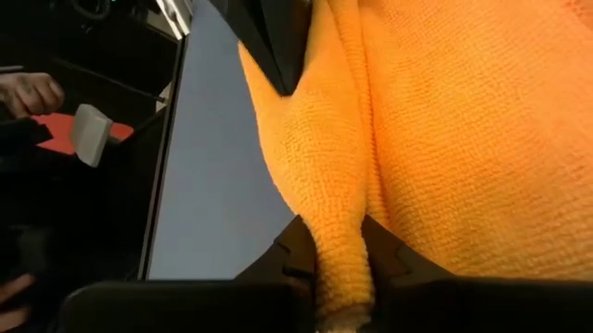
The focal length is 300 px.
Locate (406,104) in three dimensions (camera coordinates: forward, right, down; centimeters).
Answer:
(11.8, 4.4, -2.5)

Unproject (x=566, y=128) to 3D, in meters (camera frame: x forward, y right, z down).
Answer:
(0.087, 0.080, -0.012)

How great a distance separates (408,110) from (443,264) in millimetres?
58

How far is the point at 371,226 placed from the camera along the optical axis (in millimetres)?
84

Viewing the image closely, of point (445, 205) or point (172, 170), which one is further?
point (172, 170)

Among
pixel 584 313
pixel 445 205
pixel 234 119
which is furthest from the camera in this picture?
pixel 234 119

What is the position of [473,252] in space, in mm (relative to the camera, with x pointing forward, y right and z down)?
(92, 55, 26)

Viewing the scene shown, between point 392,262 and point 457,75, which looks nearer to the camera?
point 392,262

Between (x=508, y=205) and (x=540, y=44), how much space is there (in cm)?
5.7

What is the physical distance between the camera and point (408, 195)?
10.4cm

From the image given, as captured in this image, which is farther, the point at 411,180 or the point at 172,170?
the point at 172,170

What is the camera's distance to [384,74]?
0.13 metres

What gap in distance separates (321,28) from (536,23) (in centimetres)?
7.6

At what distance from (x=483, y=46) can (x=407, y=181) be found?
0.06m

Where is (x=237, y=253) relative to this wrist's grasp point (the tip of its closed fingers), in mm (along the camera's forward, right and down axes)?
(34, -39, 23)

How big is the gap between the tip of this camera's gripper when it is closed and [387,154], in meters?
0.03

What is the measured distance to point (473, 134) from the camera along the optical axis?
10.1 cm

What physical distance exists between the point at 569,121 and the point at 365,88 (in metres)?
0.07

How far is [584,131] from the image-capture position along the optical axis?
0.08 meters

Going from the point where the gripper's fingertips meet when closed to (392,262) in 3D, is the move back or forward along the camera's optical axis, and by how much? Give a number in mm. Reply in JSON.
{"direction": "back", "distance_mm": 44}

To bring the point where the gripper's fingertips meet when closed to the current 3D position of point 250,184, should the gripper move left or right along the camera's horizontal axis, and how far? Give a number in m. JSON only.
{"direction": "left", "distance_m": 0.033}

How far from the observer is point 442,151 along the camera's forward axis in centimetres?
10.4

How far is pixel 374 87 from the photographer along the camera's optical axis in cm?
12.7

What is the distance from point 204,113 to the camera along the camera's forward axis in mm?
188

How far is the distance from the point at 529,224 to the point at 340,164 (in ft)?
0.19

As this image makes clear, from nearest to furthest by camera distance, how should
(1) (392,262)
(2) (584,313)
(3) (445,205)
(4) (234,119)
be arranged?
(2) (584,313) < (1) (392,262) < (3) (445,205) < (4) (234,119)

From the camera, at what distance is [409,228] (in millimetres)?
102
